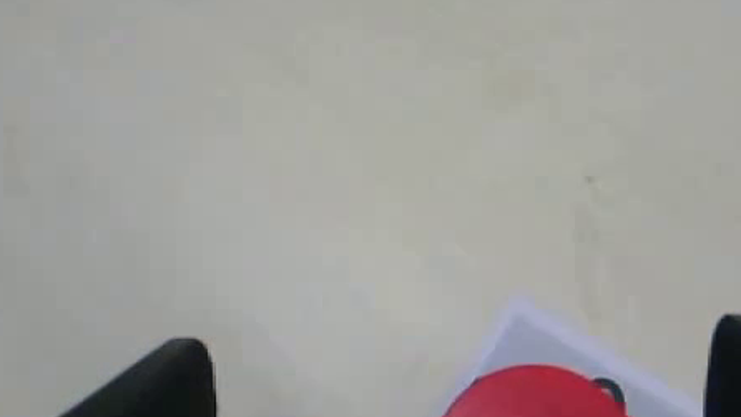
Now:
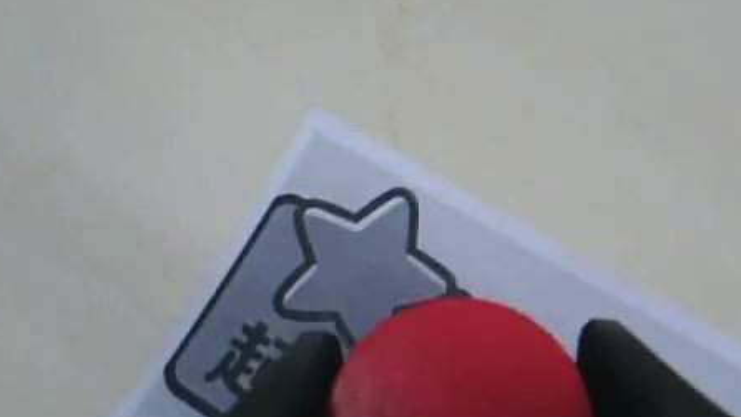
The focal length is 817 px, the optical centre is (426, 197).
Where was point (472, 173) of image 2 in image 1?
[674, 365]
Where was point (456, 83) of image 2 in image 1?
[652, 272]
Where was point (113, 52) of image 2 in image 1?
[316, 226]
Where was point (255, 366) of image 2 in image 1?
out of view
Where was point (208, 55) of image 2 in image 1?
[406, 233]
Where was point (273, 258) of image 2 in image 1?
out of view
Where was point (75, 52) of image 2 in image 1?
[280, 225]
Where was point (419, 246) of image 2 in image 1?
out of view
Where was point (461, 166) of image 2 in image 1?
[662, 358]
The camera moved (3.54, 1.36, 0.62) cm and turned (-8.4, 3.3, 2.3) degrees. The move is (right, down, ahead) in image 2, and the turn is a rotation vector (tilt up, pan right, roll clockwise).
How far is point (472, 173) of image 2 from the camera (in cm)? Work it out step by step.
Match in image 1: (674, 365)
Lens distortion: small
With the camera's turn undone = (674, 365) rotated by (8.4, -3.3, -2.3) degrees = (623, 233)
Shift in x = 623 − 472 = 151 px
Pixels from centre = 623 − 426 = 197 px
Depth = (focal length × move right − pixels from centre × move ahead) ÷ shift = (817 × 3.54 − 197 × 0.62) ÷ 151 = (2892.18 − 122.14) ÷ 151 = 2770.04 ÷ 151 = 18.3 cm
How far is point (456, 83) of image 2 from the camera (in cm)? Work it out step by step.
Match in image 1: (652, 272)
Lens distortion: small
With the camera's turn undone = (652, 272) rotated by (8.4, -3.3, -2.3) degrees = (602, 144)
Shift in x = 602 − 456 = 146 px
Pixels from centre = 602 − 426 = 176 px
Depth = (focal length × move right − pixels from centre × move ahead) ÷ shift = (817 × 3.54 − 176 × 0.62) ÷ 146 = (2892.18 − 109.12) ÷ 146 = 2783.06 ÷ 146 = 19.1 cm
